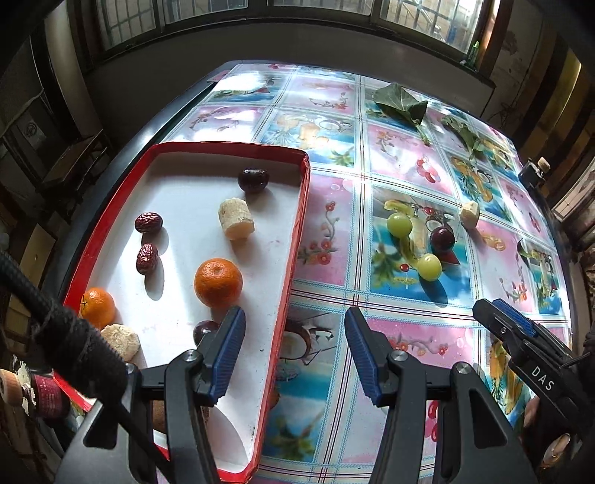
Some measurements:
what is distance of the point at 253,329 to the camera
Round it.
Close to 0.17 meters.

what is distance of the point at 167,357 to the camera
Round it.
Close to 0.15 meters.

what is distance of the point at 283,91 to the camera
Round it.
Close to 0.36 meters.

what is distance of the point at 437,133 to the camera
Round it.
Close to 0.34 meters.

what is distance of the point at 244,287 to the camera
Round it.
Close to 0.18 meters.

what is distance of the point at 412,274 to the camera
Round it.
Close to 0.20 meters.

